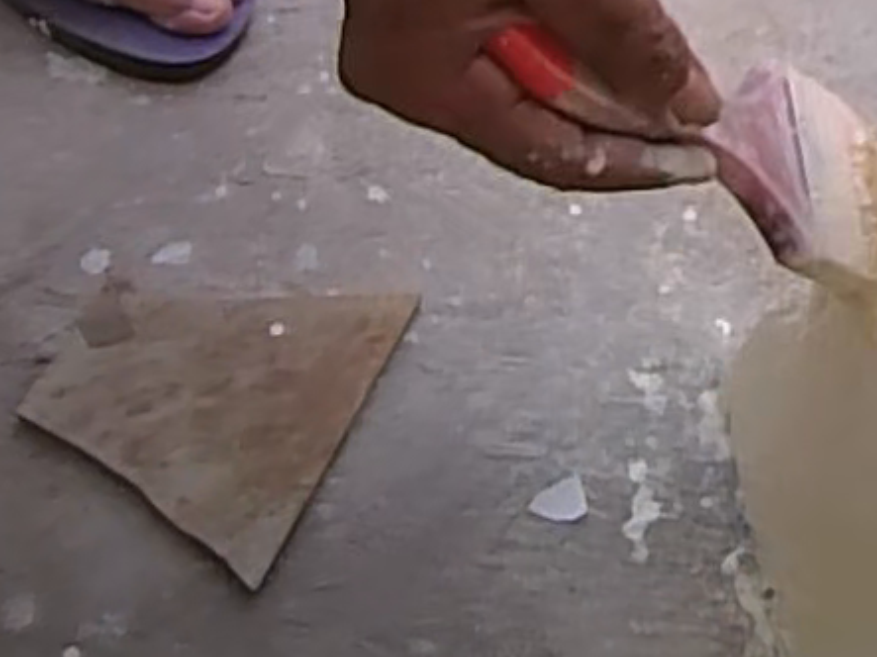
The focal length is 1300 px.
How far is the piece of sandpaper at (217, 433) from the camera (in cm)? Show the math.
Endpoints: (415, 294), (246, 587)
Real span ≈ 14.8 cm
Span in pixels = √((415 − 246)² + (587 − 294)²) = 338 px
Distance = focal length × real span / span in pixels = 1300 × 14.8 / 338 = 56.9 cm
